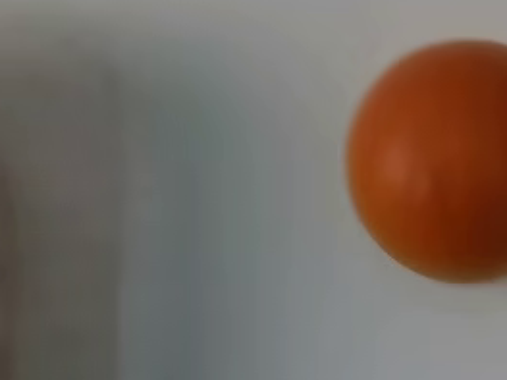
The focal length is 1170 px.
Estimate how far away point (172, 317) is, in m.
0.382
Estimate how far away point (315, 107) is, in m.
0.382
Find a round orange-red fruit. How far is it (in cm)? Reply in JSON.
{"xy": [467, 159], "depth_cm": 31.5}
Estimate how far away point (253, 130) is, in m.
0.384
